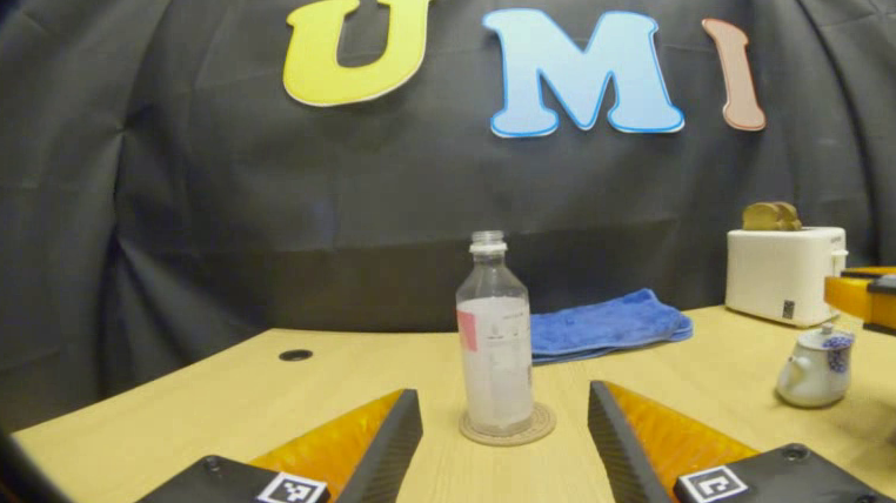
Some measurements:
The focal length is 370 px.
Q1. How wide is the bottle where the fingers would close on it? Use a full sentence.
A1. The span of the bottle from edge to edge is 5.4 cm.

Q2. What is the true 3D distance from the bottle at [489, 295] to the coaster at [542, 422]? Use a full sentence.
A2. The distance from the bottle at [489, 295] to the coaster at [542, 422] is 14.8 cm.

